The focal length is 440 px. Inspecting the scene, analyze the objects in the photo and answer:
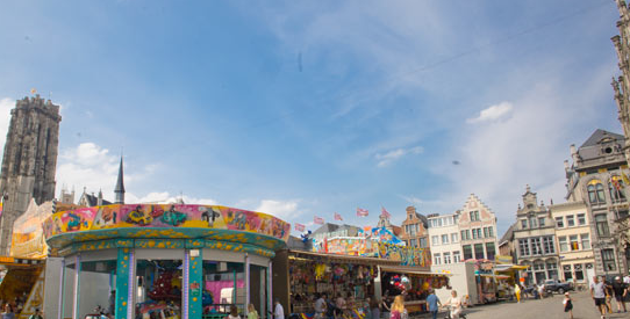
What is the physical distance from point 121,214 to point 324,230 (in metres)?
52.5

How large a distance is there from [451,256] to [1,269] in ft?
169

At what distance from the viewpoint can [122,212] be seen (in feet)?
44.9

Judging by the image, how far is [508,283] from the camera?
148ft

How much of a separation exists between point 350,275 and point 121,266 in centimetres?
1220

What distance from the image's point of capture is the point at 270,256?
17.2m

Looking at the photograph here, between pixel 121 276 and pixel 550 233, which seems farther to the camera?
pixel 550 233

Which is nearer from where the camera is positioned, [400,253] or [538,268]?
[400,253]

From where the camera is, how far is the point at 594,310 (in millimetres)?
22537

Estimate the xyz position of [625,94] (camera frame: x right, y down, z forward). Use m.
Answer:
(27.35, -5.71, 39.37)

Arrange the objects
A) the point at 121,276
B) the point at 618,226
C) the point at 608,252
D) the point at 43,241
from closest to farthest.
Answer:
the point at 121,276
the point at 43,241
the point at 618,226
the point at 608,252

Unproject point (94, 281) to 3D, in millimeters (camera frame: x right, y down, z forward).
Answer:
(-10762, 5964, 21399)

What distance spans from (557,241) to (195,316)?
54066mm

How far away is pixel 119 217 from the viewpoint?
13649 mm

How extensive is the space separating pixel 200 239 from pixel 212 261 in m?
1.54

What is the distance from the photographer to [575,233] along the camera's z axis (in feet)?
179

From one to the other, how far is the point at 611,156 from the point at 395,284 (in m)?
42.9

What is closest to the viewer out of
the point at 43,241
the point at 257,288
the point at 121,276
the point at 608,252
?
the point at 121,276

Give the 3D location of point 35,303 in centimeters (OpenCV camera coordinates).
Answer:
(-1341, 691, 2096)

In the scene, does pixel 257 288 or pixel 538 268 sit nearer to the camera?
pixel 257 288

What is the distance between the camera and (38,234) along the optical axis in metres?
25.2

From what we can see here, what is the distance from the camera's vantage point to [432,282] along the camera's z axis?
99.2 feet

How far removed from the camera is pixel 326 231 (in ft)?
212
